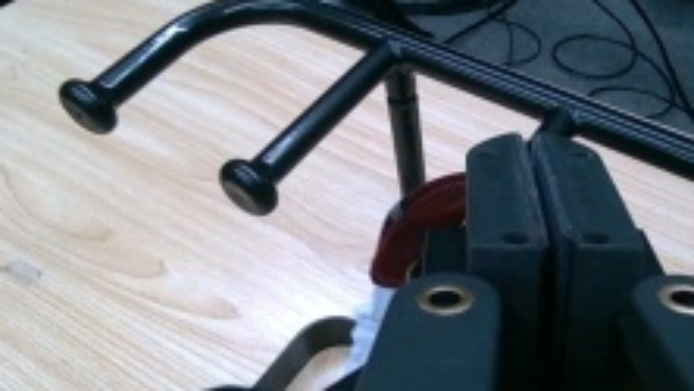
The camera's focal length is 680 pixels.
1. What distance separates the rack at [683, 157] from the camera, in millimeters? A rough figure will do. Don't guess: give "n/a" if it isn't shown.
122 millimeters
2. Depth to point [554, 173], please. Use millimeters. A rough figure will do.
93 millimeters
